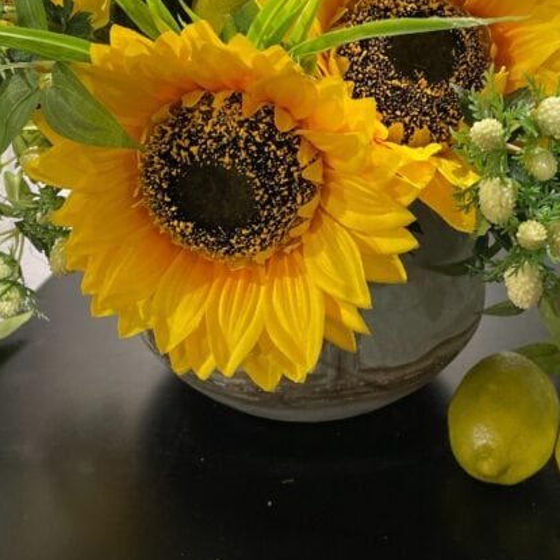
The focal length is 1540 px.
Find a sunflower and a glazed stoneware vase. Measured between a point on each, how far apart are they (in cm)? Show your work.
Sunflower: pixel (233, 202), depth ≈ 69.0 cm
Glazed stoneware vase: pixel (388, 346), depth ≈ 80.5 cm
Gap across the image ≈ 10.7 cm
Depth gap = 80.5 - 69.0 = 11.5 cm
Total distance = sqrt(gap across the image^2 + depth gap^2) = sqrt(10.7^2 + 11.5^2) = 15.7 cm
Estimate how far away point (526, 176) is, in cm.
68.8
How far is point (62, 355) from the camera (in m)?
1.01
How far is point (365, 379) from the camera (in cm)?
81.9
